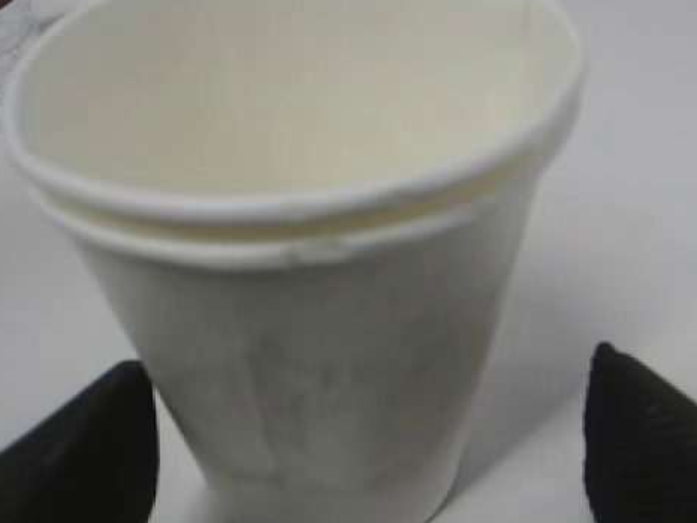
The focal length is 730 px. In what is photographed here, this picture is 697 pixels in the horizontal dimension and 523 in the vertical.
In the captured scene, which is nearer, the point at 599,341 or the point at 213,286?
the point at 213,286

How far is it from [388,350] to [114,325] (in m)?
0.11

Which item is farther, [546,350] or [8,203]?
[8,203]

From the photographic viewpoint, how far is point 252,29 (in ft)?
0.42

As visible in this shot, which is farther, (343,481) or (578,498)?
(578,498)

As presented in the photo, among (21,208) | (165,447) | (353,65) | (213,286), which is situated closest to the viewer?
(213,286)

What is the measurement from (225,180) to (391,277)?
0.06 m

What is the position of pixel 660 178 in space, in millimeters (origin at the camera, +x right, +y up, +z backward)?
(98, 26, -228)

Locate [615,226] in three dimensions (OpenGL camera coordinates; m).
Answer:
(0.078, 0.010, -0.211)

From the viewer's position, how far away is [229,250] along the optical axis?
0.261ft

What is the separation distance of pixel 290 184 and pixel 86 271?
0.280 feet

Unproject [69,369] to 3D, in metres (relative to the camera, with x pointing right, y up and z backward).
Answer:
(-0.065, -0.025, -0.176)

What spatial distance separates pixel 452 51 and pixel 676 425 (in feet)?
0.23

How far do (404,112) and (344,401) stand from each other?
0.06 metres

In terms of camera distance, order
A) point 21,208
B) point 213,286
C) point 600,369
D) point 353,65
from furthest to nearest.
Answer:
point 21,208
point 353,65
point 600,369
point 213,286

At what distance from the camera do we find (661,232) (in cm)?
20.9

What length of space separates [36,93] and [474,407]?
0.11 metres

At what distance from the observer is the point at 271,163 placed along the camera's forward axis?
0.14 m

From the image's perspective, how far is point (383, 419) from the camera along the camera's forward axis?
0.351 ft

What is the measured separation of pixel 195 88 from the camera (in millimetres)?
124

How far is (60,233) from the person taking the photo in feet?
0.70

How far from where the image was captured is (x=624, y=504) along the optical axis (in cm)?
10.5

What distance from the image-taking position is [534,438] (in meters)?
0.16
